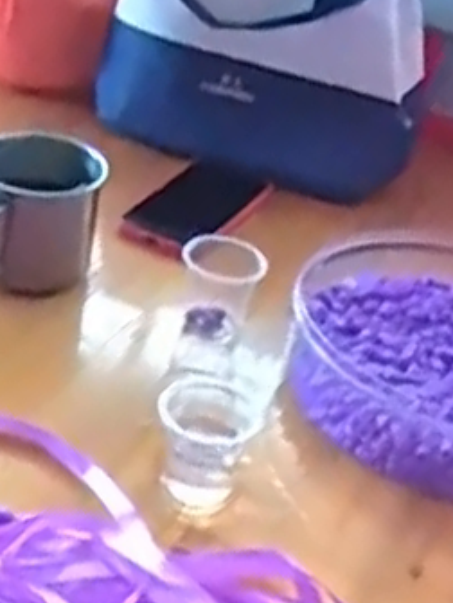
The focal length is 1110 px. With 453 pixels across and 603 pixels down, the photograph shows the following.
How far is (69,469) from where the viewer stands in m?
0.57

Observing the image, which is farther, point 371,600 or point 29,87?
point 29,87

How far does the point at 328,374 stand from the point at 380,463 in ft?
0.20

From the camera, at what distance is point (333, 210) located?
868 mm

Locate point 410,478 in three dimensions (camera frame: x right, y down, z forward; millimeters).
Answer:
(97, 94, 604)

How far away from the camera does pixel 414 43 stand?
896 mm

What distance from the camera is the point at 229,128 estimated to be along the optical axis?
87.9 cm

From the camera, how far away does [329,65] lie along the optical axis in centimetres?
85.4

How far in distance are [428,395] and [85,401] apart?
0.20 m

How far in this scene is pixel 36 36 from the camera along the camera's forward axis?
0.94 metres

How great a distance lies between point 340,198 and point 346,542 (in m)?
0.38

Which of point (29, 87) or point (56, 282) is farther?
point (29, 87)

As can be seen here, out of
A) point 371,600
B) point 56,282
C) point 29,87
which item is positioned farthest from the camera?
point 29,87

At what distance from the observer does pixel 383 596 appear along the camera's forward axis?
54.2cm

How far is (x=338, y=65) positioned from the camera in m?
0.85

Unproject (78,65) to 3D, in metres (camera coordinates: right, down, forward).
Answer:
(-0.133, -0.212, 0.988)

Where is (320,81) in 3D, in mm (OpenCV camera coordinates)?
(71, -169, 862)

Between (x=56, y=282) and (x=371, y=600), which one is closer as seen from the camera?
(x=371, y=600)

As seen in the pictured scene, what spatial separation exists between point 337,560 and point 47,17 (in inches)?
22.39

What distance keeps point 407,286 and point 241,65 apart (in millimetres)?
237

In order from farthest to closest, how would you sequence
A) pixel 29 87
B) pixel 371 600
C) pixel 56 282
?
pixel 29 87, pixel 56 282, pixel 371 600

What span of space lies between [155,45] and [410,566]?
0.48 metres

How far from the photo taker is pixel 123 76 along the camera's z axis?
0.89 meters
